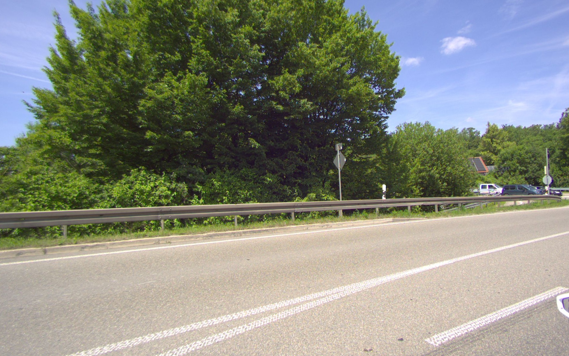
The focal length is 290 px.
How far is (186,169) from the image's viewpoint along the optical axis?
34.9ft

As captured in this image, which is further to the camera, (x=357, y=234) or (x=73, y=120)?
(x=73, y=120)

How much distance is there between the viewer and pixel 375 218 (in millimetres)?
10426

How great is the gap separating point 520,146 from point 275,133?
234 feet

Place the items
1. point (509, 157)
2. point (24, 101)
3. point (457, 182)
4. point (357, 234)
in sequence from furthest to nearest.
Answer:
1. point (509, 157)
2. point (457, 182)
3. point (24, 101)
4. point (357, 234)

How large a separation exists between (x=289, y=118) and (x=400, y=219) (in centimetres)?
633

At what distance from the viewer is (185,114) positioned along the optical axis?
9627 millimetres

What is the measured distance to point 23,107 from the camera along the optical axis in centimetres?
940

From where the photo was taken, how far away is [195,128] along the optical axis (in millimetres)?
10815

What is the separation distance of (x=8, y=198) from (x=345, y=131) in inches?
462

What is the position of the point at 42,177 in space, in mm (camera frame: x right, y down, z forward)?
(-6977, -20, 8500)

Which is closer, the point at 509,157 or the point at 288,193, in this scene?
the point at 288,193

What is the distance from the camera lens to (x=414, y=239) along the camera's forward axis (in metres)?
7.51

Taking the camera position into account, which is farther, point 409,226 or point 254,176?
point 254,176

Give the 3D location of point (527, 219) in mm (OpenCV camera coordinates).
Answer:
(9515, 1548, 11403)

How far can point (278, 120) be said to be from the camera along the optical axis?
515 inches

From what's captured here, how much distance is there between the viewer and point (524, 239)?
756 cm

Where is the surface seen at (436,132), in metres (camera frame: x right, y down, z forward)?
(14.11, -4.05, 27.17)

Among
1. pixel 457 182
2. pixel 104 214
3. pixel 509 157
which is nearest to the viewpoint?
pixel 104 214

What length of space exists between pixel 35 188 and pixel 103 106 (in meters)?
3.07

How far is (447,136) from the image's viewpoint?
26.5 metres

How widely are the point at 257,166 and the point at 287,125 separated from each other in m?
2.64

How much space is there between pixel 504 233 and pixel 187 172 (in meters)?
10.1
